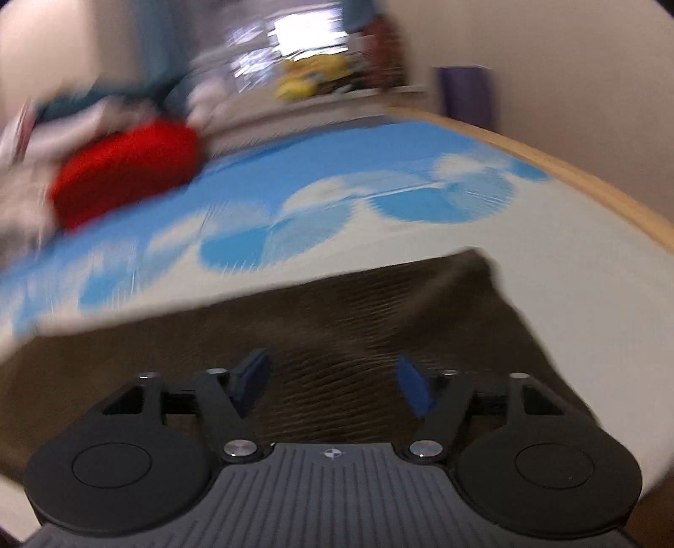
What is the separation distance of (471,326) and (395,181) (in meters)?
0.368

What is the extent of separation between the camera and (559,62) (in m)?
0.588

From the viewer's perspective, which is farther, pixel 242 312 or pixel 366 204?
pixel 366 204

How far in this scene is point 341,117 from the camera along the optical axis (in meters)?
1.241

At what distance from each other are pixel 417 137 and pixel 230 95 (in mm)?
1036

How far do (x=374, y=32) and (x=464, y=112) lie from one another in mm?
592

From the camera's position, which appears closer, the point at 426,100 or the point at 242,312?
the point at 242,312

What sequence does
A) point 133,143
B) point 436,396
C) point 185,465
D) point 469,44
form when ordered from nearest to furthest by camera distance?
1. point 185,465
2. point 436,396
3. point 133,143
4. point 469,44

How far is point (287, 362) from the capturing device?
247 millimetres

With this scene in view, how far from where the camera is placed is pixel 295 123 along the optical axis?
1.229 meters

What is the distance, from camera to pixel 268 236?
46.2cm

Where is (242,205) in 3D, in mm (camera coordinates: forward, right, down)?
(610, -187, -162)

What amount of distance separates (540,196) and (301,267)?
0.373 m

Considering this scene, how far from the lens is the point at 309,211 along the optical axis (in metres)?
0.505

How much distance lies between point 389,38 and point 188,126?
0.934 metres

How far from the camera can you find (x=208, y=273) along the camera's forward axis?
0.412 metres

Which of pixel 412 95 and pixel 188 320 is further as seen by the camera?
pixel 412 95

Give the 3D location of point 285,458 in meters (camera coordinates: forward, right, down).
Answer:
(0.054, -0.009, 0.034)

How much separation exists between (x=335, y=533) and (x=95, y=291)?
2.024 ft

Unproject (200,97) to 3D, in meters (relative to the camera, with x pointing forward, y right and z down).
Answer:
(1.151, -0.606, -0.847)

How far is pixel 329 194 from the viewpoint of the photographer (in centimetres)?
54.6

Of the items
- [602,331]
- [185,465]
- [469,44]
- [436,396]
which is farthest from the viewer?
[469,44]

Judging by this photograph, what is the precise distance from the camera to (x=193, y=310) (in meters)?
0.333
